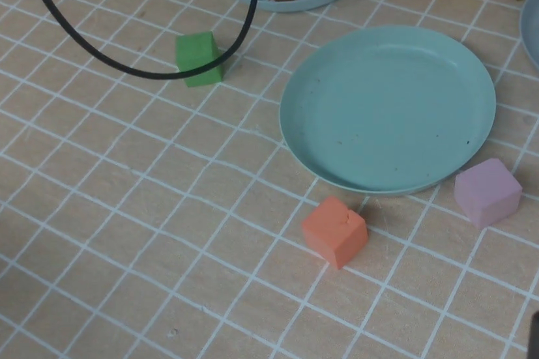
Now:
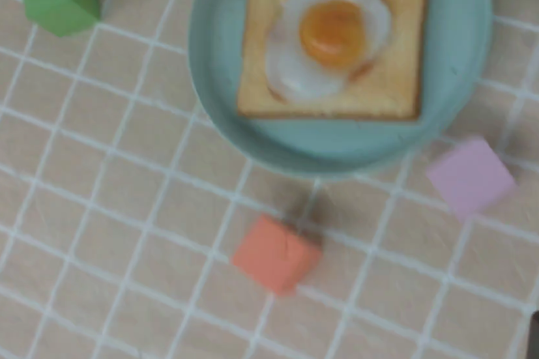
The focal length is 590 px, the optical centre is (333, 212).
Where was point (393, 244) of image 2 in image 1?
[424, 241]
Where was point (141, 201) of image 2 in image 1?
[227, 196]
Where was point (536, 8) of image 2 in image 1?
[537, 103]
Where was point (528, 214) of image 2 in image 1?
[529, 228]
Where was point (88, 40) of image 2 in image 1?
[209, 91]
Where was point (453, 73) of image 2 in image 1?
[478, 133]
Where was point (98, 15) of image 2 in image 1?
[222, 77]
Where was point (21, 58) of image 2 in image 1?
[154, 97]
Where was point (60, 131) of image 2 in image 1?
[174, 144]
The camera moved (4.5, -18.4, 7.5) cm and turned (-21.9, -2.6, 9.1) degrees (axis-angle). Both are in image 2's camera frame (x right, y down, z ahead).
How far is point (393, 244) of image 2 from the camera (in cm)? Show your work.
In image 1: (424, 241)
Lens distortion: small
Without the rotation = (424, 241) rotated by (21.9, 2.6, -9.1) degrees = (443, -11)
Shift in y = -11 − 244 = -255 px
Pixels from centre = -11 − 212 = -223 px
Depth = (focal length × move down − pixels from centre × move ahead) / shift = (590 × (-18.4) − (-223) × 7.5) / (-255) = (-10856 − (-1672.5)) / (-255) = -9183.5 / (-255) = 36.0 cm
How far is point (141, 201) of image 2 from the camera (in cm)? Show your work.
In image 1: (227, 196)
Lens distortion: small
Without the rotation = (227, 196) rotated by (21.9, 2.6, -9.1) degrees = (227, -25)
Shift in y = -25 − 201 = -226 px
Pixels from centre = -25 − 212 = -237 px
Depth = (focal length × move down − pixels from centre × move ahead) / shift = (590 × (-18.4) − (-237) × 7.5) / (-226) = (-10856 − (-1777.5)) / (-226) = -9078.5 / (-226) = 40.2 cm
